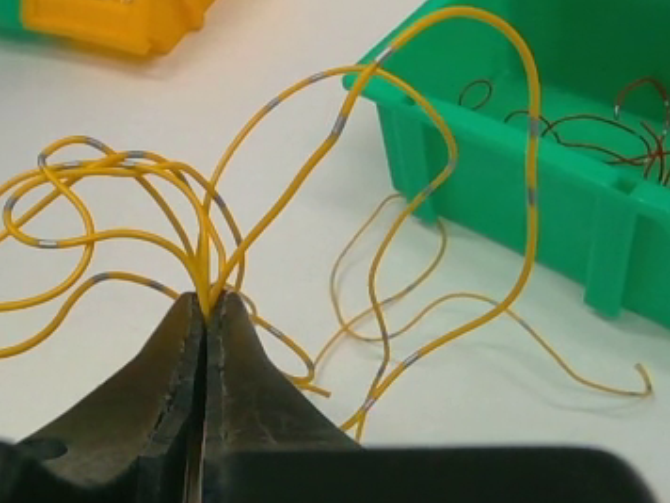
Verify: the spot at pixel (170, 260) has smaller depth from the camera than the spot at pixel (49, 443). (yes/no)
No.
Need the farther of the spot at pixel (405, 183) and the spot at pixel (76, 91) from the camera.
The spot at pixel (76, 91).
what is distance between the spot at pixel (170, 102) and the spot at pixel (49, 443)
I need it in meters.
Around 0.413 m.
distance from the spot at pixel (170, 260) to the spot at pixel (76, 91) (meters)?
Approximately 0.182 m.
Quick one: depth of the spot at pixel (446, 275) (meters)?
0.347 m or so.
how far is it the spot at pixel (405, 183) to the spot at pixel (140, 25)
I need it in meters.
It's about 0.216 m.
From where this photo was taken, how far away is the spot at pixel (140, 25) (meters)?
Close to 0.455 m.
